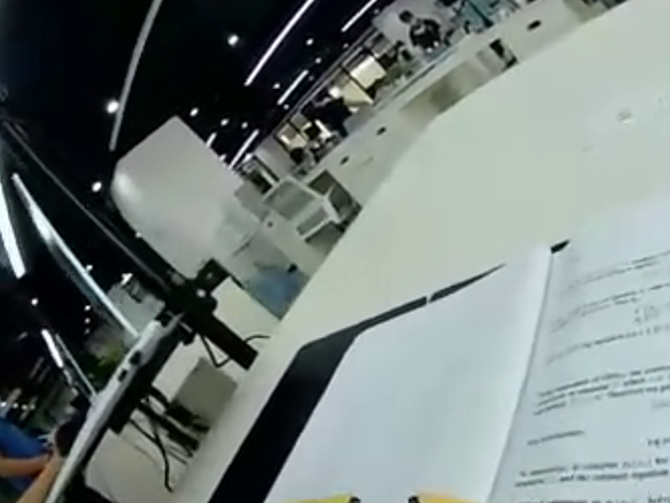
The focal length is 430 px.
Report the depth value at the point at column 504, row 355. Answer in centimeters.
Somewhere near 17.6cm.
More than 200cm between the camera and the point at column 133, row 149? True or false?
true
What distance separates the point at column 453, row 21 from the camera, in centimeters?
Depth: 494.4cm.
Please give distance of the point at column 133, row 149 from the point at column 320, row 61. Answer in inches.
approx 105.3in
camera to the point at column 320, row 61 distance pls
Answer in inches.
I'd estimate 212.6in.
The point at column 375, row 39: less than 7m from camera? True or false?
true
